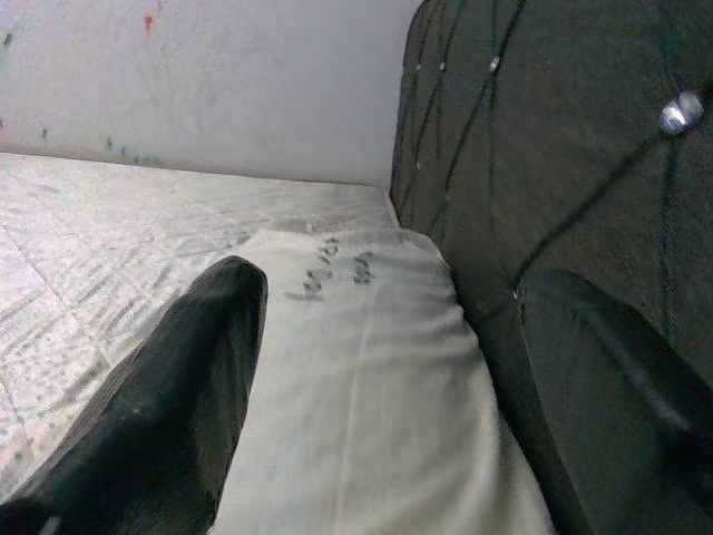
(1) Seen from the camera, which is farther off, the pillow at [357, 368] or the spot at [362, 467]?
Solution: pillow at [357, 368]
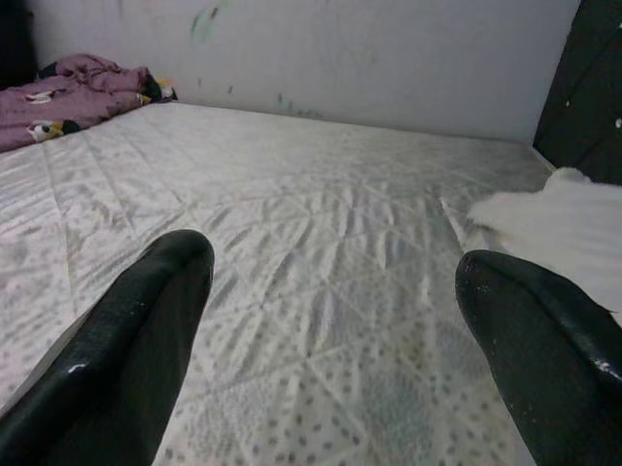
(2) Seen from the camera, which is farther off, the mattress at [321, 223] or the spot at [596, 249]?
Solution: mattress at [321, 223]
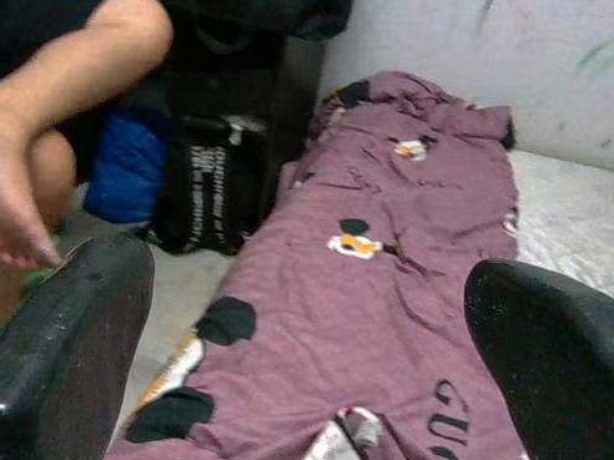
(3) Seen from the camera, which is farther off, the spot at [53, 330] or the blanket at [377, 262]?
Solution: blanket at [377, 262]
